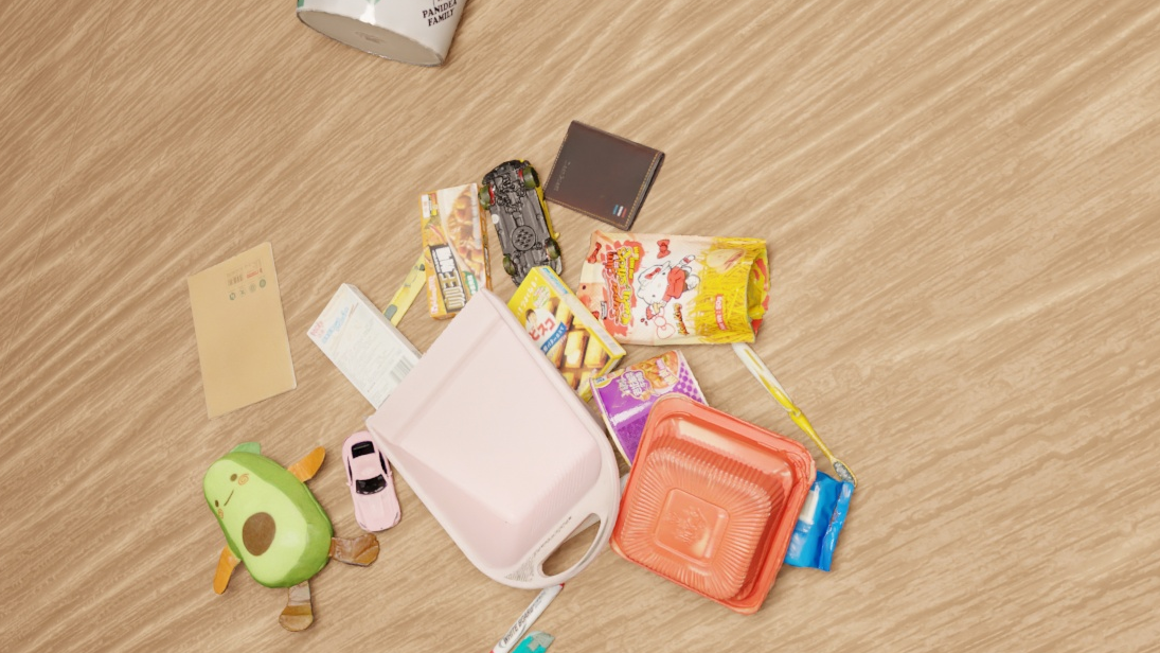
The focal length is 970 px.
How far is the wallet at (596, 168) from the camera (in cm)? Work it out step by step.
Edge pixels: (555, 158), (647, 194)
Real span ≈ 11.1 cm
Apparent span = √((647 − 555)² + (194 − 158)²) = 99 px
Depth = focal length × real span / apparent span = 970 × 11.1 / 99 = 108.8 cm
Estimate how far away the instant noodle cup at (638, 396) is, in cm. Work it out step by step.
Edge pixels: (605, 423), (697, 381)
Real span ≈ 10.4 cm
Apparent span = √((697 − 605)² + (423 − 381)²) = 101 px
Depth = focal length × real span / apparent span = 970 × 10.4 / 101 = 99.9 cm
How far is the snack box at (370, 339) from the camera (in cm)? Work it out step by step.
Edge pixels: (325, 306), (399, 384)
Real span ≈ 13.1 cm
Apparent span = √((399 − 325)² + (384 − 306)²) = 108 px
Depth = focal length × real span / apparent span = 970 × 13.1 / 108 = 117.7 cm
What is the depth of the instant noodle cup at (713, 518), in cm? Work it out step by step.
Edge pixels: (742, 420), (676, 583)
Real span ≈ 16.4 cm
Apparent span = √((742 − 676)² + (583 − 420)²) = 176 px
Depth = focal length × real span / apparent span = 970 × 16.4 / 176 = 90.4 cm
